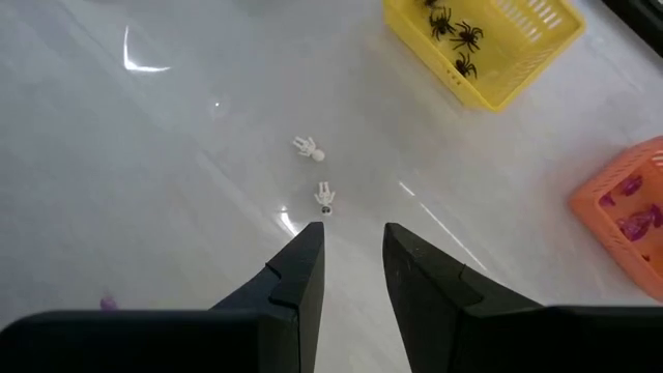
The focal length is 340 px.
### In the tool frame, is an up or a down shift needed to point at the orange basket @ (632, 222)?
Down

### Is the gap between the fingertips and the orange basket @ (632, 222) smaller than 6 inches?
Nope

